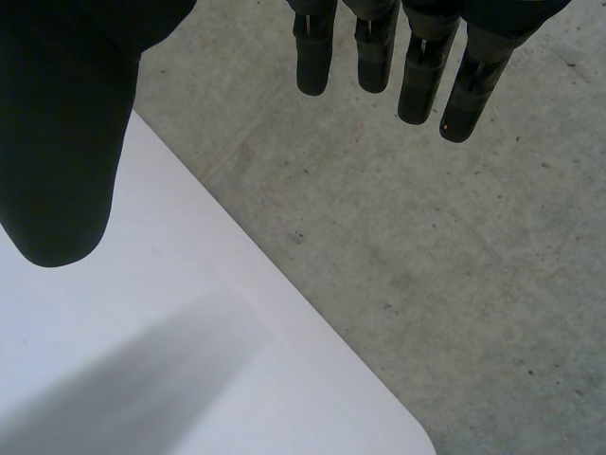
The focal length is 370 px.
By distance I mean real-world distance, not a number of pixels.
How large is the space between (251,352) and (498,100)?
532 millimetres

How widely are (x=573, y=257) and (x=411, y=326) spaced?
0.275 meters

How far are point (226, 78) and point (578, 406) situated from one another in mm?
823

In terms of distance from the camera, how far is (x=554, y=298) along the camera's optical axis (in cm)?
58.8

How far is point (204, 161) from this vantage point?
730 mm

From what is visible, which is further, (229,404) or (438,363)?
(438,363)

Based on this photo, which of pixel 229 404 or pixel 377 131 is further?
pixel 377 131

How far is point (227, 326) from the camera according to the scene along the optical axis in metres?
0.541

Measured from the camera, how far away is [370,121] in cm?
63.1

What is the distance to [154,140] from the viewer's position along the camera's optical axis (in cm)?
72.0

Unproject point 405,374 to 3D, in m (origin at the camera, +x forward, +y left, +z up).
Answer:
(0.674, -0.192, -0.273)

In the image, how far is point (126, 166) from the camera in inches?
24.50

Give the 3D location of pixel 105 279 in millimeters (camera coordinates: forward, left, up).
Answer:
(460, 241, -68)

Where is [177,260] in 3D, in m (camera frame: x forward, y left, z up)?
(0.563, 0.184, -0.054)

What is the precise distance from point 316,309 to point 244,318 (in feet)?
0.575

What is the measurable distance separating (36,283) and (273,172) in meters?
0.410

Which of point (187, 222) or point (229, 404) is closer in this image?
point (229, 404)

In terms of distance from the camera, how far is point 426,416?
67.4cm

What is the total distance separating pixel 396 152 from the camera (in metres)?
0.626

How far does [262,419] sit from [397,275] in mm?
325

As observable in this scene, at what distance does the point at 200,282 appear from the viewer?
1.846 ft
